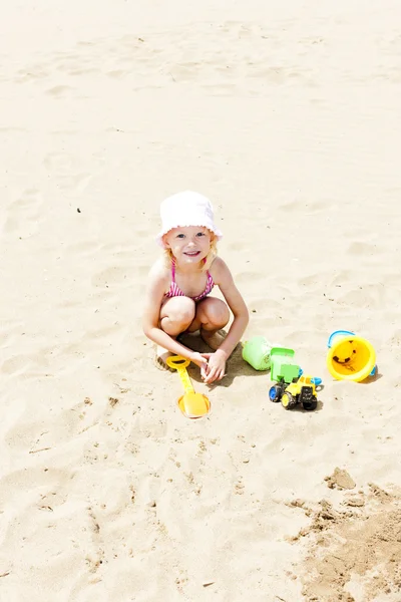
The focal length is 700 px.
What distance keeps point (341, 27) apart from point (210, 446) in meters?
9.37

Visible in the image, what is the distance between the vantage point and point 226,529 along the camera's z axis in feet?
8.71

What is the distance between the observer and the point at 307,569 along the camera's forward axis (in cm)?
249

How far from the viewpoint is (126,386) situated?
137 inches

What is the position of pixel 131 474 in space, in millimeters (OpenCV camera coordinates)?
(-287, 723, 2910)

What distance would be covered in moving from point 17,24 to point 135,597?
1127 cm

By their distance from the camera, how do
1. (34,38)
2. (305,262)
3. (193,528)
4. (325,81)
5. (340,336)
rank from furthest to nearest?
1. (34,38)
2. (325,81)
3. (305,262)
4. (340,336)
5. (193,528)

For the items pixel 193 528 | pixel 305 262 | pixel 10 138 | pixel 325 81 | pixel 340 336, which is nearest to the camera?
pixel 193 528

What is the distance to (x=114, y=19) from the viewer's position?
11828 mm

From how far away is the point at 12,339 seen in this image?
383cm

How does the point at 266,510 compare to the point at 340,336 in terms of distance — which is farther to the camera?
the point at 340,336

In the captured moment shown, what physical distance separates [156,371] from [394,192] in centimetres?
321

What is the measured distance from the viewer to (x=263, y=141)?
22.6 feet

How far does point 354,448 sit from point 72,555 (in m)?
1.30

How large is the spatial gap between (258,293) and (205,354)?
869 millimetres

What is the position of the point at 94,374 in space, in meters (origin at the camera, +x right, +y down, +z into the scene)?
(-0.54, 0.37, 3.54)

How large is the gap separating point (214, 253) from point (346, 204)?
7.90ft

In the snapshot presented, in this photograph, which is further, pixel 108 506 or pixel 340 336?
pixel 340 336

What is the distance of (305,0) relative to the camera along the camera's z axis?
1265cm

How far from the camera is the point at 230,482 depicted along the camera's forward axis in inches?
114

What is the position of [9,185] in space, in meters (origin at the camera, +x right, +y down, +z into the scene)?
(-1.59, -0.96, 5.79)

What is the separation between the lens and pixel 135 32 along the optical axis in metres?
10.8

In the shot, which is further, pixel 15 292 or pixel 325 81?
pixel 325 81
